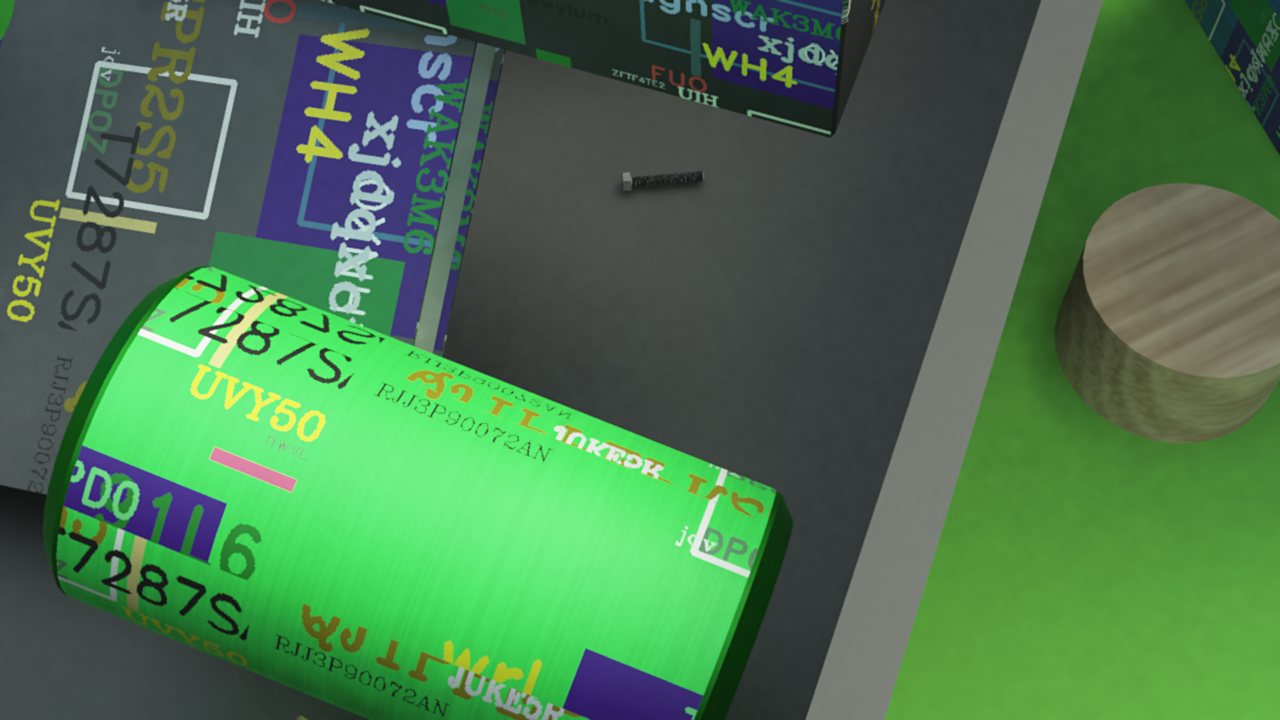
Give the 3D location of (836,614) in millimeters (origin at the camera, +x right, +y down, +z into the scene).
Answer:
(45, 58, 411)

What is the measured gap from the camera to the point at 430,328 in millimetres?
381

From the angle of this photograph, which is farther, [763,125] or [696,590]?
[763,125]

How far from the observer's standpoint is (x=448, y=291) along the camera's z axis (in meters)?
0.386

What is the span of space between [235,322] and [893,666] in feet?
0.466

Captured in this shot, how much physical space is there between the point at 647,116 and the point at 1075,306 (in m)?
0.127

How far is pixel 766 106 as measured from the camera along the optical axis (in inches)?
13.73

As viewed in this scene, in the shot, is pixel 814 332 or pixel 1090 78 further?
pixel 1090 78

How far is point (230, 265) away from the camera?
1.242 ft

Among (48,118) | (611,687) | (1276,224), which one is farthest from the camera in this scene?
(1276,224)

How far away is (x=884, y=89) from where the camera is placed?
1.610 feet

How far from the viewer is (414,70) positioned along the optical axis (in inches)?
14.77

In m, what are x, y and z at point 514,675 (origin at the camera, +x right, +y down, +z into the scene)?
(-0.021, 0.052, 0.299)

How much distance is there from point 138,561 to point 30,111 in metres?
0.135

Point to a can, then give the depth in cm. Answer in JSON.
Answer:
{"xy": [399, 523], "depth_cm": 29.9}

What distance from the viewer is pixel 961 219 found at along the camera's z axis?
1.537 feet

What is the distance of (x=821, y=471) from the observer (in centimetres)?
43.0

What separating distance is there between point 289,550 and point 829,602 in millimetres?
153
